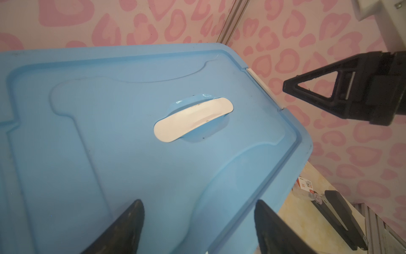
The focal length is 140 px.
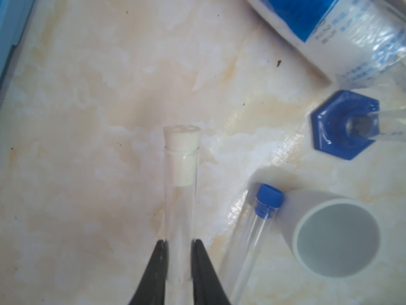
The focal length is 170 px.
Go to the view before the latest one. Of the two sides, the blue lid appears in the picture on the left.
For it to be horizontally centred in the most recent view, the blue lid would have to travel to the left.
